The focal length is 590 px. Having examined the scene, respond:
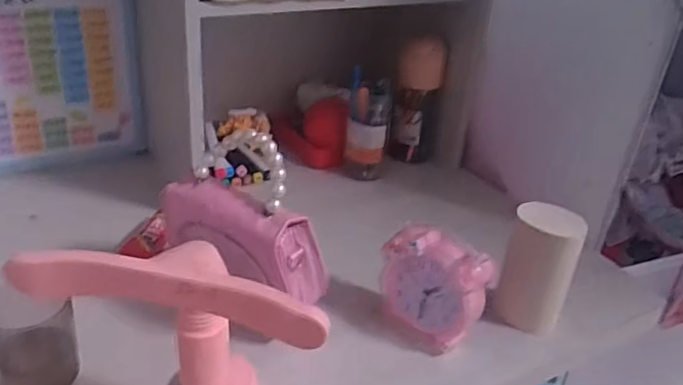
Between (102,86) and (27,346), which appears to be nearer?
(27,346)

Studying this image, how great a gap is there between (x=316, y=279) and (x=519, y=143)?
1.278 ft

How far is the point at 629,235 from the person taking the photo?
0.943 meters

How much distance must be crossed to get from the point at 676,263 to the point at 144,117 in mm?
769

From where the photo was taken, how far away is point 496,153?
820 millimetres

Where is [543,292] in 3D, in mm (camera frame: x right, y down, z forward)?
(193, 95, 571)

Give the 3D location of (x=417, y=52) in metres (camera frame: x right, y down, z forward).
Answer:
(0.107, -0.200, 0.841)

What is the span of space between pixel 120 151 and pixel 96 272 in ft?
1.742

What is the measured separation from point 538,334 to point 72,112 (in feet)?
2.055

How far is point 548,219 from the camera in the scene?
55.2 centimetres

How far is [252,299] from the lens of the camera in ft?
1.073

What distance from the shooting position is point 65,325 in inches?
18.82

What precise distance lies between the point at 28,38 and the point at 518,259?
0.616m

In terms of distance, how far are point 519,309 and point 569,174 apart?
22.7cm

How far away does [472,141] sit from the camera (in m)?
0.852

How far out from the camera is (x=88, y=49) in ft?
2.496

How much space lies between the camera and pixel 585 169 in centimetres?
70.7

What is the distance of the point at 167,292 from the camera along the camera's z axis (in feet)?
1.096

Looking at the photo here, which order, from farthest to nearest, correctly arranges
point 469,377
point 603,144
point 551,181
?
1. point 551,181
2. point 603,144
3. point 469,377

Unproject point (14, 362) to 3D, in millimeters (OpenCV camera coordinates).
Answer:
(-258, 134, 463)

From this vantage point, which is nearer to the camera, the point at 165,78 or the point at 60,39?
the point at 60,39

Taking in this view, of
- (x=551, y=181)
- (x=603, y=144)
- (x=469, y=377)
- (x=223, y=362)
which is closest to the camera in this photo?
(x=223, y=362)
